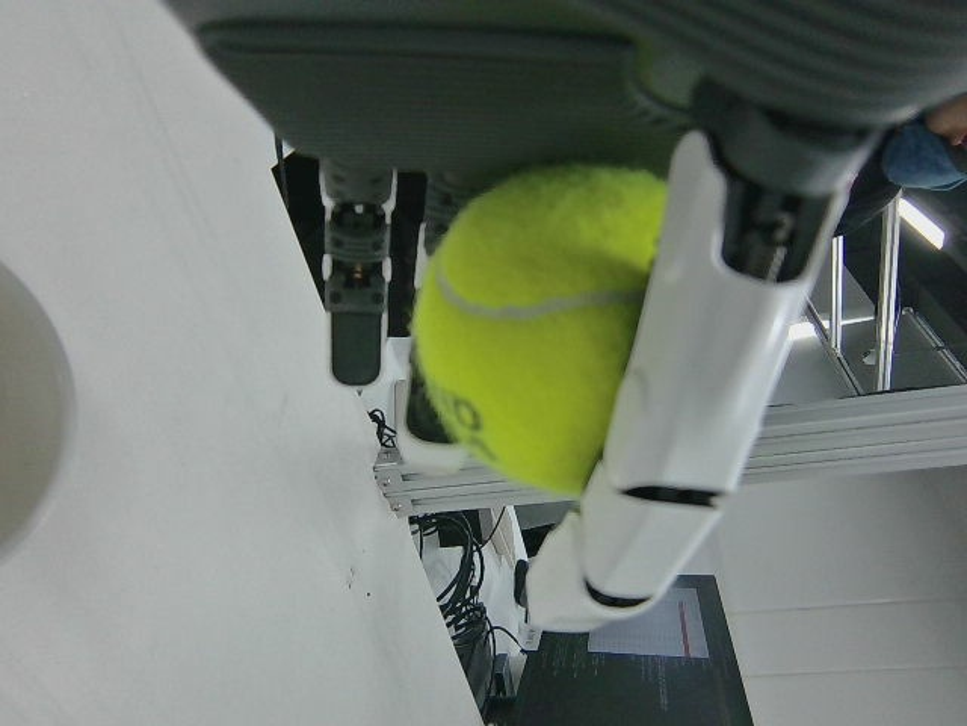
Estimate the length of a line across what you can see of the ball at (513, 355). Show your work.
Real size ≈ 4.9 cm
Opposite edges: (484, 460), (568, 166)
Apparent size = √((568 − 484)² + (460 − 166)²) = 306 px
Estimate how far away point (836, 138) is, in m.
0.063
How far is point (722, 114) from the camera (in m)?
0.067
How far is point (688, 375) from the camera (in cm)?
8.1
